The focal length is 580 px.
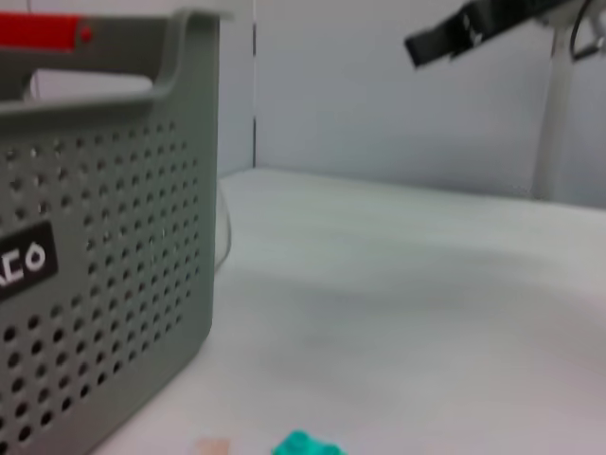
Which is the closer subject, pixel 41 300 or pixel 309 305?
pixel 41 300

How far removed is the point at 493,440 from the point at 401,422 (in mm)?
44

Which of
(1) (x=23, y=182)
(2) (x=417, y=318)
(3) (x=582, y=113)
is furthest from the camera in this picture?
(3) (x=582, y=113)

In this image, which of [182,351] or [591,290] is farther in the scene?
[591,290]

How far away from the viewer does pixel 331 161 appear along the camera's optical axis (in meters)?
0.84

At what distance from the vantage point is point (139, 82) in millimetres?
620

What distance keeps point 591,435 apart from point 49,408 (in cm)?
24.8

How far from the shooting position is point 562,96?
2.328ft

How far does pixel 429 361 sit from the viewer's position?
1.132 ft

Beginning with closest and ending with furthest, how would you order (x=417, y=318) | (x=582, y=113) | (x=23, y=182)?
(x=23, y=182)
(x=417, y=318)
(x=582, y=113)

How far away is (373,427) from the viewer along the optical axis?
0.28m

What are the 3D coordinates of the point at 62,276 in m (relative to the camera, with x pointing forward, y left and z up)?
(0.218, 0.088, -0.017)

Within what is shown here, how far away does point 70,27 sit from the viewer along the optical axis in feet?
1.24

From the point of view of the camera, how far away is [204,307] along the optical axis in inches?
13.00

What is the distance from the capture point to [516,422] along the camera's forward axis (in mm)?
292

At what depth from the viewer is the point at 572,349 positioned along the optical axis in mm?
365

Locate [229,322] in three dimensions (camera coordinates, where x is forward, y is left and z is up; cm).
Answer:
(38.6, 4.5, -6.1)

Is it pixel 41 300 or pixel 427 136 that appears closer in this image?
pixel 41 300

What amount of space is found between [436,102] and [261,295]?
0.45 m

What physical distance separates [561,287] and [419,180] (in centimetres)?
35.9

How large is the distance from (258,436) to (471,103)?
590 mm

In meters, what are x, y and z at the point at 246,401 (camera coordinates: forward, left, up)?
(0.302, 0.026, -0.089)

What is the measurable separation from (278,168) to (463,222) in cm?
33.1
